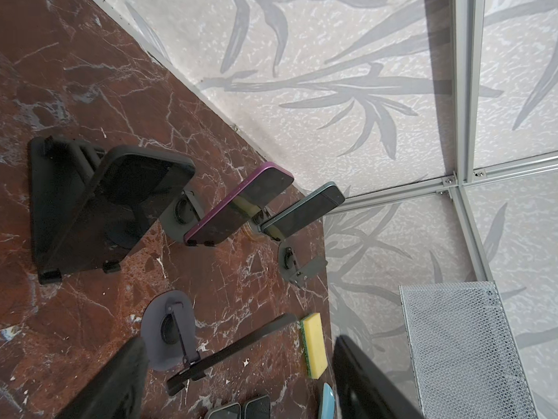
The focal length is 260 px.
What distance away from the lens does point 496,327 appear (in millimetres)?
640

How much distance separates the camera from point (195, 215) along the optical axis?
38.6 centimetres

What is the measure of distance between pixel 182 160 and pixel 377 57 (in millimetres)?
413

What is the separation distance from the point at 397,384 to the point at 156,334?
2.200 ft

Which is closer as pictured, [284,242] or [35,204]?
[35,204]

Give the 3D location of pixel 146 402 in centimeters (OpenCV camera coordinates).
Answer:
(-14.7, 19.9, 27.9)

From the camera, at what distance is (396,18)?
408mm

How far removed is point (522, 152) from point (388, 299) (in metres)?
0.460

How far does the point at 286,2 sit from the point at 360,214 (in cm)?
66.0

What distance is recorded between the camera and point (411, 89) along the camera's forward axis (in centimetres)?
53.1

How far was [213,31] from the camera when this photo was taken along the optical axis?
393mm

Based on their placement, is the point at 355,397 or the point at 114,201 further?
the point at 114,201

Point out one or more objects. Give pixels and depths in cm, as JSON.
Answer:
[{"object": "purple phone", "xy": [240, 206], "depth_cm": 31.8}, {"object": "black phone stand", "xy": [44, 210], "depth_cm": 21.4}, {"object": "dark-green phone", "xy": [303, 210], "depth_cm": 46.8}]

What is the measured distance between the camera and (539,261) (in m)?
0.687

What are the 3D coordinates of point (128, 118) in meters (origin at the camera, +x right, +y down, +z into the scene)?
(-0.196, -0.110, 0.315)

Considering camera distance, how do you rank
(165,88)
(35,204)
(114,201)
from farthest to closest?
(165,88) → (35,204) → (114,201)

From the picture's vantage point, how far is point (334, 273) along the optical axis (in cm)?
89.1

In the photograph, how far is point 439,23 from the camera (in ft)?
1.379
